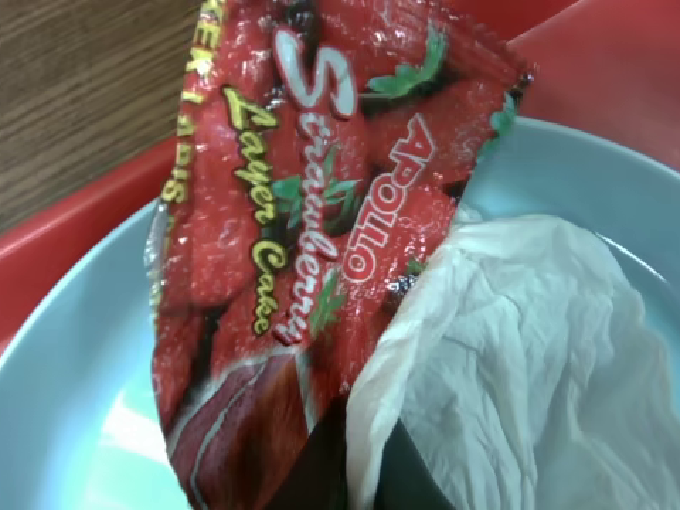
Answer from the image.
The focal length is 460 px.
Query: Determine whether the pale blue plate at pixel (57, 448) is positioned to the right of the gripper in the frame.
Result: No
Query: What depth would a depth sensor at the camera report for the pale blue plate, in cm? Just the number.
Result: 9.0
